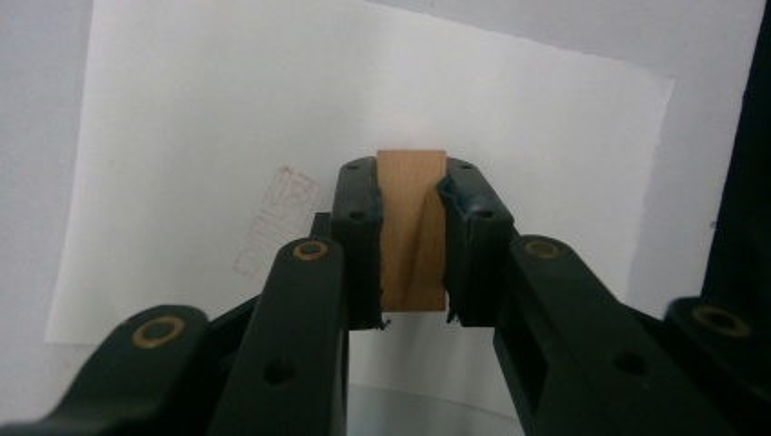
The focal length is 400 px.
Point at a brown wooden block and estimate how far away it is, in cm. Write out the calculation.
Location: (410, 168)
Endpoints: (411, 151), (411, 309)
Size in pixels = 309 − 151 = 158 px
Physical size ≈ 3.9 cm
Distance from the camera = focal length × physical size ÷ size in pixels = 400 × 3.9 ÷ 158 = 9.9 cm
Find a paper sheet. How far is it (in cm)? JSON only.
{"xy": [244, 89], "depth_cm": 10.5}
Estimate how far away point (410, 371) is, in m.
0.111
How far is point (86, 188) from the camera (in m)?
0.105
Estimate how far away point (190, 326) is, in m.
0.061
